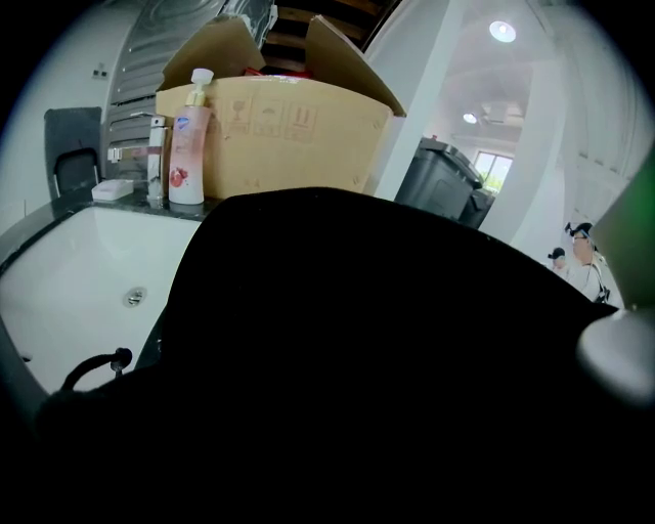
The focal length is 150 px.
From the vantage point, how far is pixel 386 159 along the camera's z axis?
518 millimetres

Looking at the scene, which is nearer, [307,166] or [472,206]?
[307,166]

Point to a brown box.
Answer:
(288,132)

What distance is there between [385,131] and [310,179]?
0.187 metres

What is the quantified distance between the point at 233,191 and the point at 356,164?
0.277 metres

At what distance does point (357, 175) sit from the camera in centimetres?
31.4

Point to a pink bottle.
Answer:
(188, 142)

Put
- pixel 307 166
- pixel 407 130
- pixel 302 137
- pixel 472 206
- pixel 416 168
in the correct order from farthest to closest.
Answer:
pixel 472 206
pixel 416 168
pixel 407 130
pixel 307 166
pixel 302 137

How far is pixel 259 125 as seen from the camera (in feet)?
0.712

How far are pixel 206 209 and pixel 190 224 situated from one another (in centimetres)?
5.3

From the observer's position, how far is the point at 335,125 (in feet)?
0.774

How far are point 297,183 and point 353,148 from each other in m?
0.138

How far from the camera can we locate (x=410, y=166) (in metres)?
0.686

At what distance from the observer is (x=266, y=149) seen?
252 mm

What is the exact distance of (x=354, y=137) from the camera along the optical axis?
256mm

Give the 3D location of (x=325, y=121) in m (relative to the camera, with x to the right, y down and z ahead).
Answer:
(-0.010, -0.259, 0.229)

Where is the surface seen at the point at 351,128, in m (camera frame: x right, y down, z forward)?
(0.038, -0.255, 0.242)

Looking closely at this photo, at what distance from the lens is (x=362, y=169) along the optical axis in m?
0.305

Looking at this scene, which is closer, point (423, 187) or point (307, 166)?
point (307, 166)

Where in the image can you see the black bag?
(358, 357)
